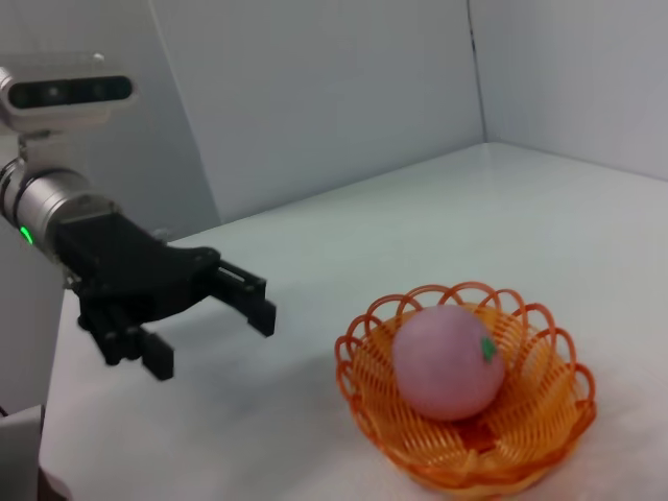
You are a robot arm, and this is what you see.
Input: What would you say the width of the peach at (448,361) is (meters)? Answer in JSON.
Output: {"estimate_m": 0.058}
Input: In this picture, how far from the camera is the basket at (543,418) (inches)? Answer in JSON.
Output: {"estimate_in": 12.9}
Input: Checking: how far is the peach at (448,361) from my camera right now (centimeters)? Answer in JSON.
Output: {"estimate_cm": 33.0}
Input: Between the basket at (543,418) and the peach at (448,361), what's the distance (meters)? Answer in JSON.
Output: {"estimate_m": 0.056}
